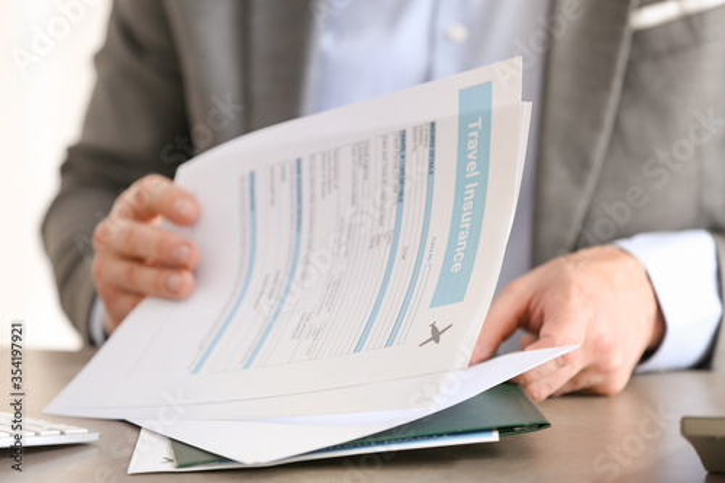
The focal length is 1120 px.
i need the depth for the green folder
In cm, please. 58.9
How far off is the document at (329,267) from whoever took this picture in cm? 69.8
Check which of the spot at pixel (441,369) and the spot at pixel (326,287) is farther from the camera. spot at pixel (326,287)
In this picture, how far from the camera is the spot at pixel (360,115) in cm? 72.1
